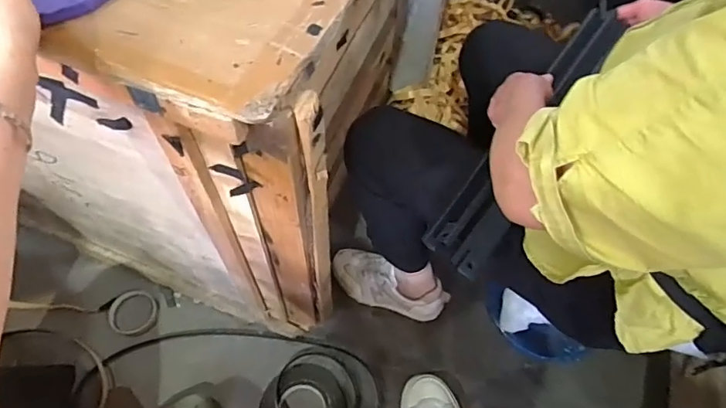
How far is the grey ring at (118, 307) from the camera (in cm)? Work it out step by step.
Opposite edges: (107, 313), (158, 312)
Physical size ≈ 9.3 cm
Apparent size = √((158 - 107)² + (313 - 312)²) = 51 px
Focal length ≈ 500 px
Distance from the camera = focal length × physical size / apparent size = 500 × 9.3 / 51 = 91.2 cm
